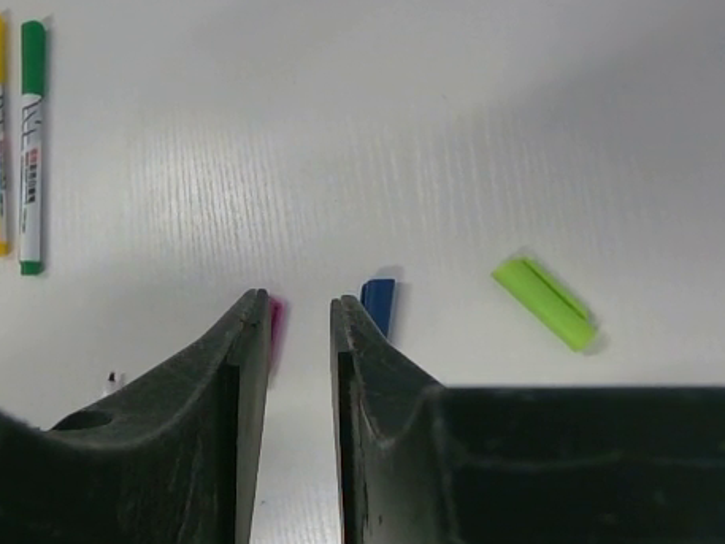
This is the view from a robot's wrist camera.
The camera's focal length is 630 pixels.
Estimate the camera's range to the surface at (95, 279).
about 0.313 meters
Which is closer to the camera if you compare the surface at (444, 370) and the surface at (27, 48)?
the surface at (444, 370)
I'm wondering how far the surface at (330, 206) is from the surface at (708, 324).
about 0.150 meters
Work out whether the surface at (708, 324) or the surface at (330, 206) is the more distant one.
the surface at (330, 206)
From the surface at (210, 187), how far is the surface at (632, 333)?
about 0.191 meters
